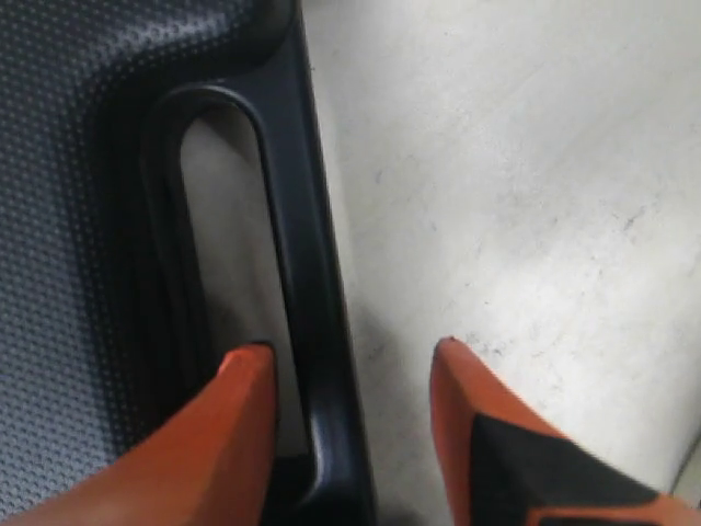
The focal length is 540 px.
Prompt: How far does the spot at pixel x=629, y=407 sit from the handle bar at x=298, y=209? Roughly is fine. Write numbers in words.
Response: five inches

Prompt: Need depth of the handle bar at x=298, y=209 from the camera. Roughly is fine. Write numbers in words.
Response: five inches

Prompt: Please report the distance between the lens and the spot at pixel x=277, y=157. Roughly is fine. Write numbers in words.
Response: five inches

Prompt: Give me the range from the camera to the spot at pixel x=468, y=134. Roughly is fine. Write numbers in words.
Response: six inches

Prompt: Say how much deeper the spot at pixel x=690, y=372 sits than the spot at pixel x=26, y=270. Roughly is fine. Write numbers in words.
Response: two inches

Prompt: Depth estimate for the spot at pixel x=468, y=328, please. Roughly is fine. Write numbers in words.
Response: six inches

